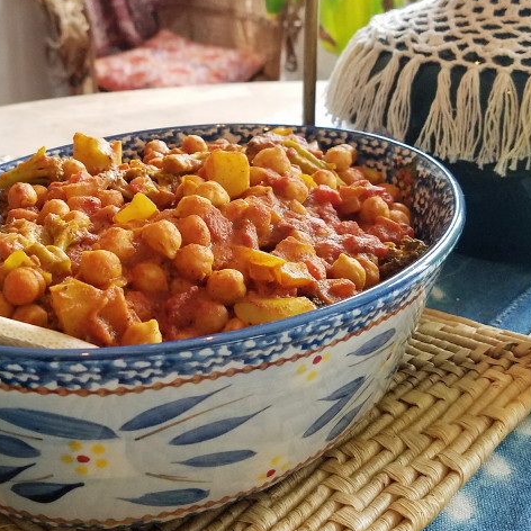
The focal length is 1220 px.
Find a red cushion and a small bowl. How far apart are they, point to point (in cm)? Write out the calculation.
Red cushion: pixel (174, 64), depth ≈ 231.9 cm
Small bowl: pixel (181, 383), depth ≈ 56.0 cm
Offset across the image ≈ 26.6 cm
Depth offset = 231.9 − 56.0 = 175.9 cm
Distance = √(offset across the image² + depth offset²) = √(26.6² + 175.9²) = 177.9 cm
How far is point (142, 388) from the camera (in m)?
0.556
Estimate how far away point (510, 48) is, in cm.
83.5
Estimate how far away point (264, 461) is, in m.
0.607
